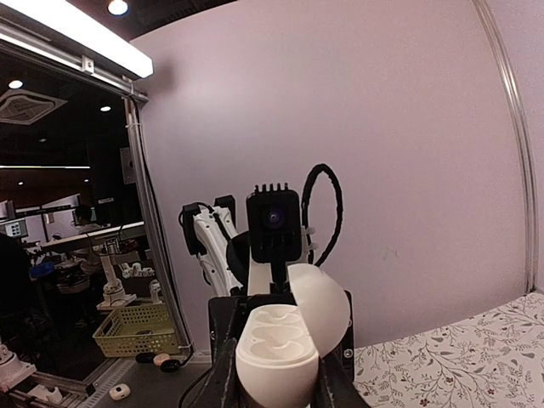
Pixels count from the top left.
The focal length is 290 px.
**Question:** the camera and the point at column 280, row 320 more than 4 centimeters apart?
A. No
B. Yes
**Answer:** B

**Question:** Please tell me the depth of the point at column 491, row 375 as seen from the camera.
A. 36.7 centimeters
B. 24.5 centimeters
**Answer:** A

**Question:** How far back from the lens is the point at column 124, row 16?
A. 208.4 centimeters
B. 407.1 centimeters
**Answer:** A

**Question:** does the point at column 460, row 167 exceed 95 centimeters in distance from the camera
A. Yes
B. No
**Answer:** B

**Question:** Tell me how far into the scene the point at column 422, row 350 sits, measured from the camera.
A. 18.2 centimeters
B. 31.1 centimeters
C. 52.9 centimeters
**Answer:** C

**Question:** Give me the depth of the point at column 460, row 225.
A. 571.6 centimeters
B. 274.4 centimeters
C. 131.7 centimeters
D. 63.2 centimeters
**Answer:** D

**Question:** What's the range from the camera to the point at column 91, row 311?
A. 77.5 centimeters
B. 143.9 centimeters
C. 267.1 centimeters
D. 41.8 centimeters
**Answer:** C

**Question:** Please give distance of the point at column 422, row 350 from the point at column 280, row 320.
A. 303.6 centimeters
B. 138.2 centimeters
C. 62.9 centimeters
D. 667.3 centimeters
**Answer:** C

